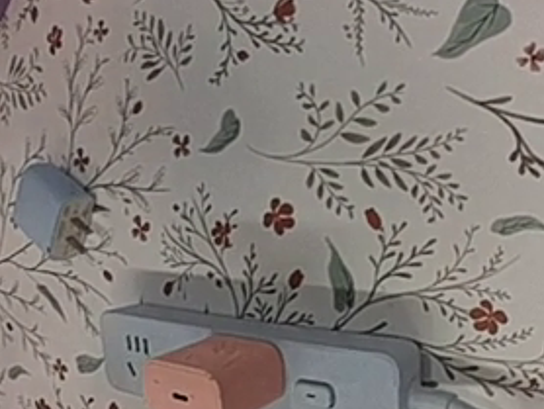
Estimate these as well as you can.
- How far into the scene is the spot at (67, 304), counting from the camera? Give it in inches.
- 16.1 inches.
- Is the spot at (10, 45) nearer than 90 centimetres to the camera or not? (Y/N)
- Y.
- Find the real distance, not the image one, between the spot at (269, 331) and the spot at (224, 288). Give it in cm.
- About 4.6 centimetres apart.
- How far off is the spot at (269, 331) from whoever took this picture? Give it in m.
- 0.291 metres, roughly.
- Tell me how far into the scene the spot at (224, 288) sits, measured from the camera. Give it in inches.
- Depth: 12.9 inches.
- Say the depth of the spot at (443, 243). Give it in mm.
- Depth: 259 millimetres.
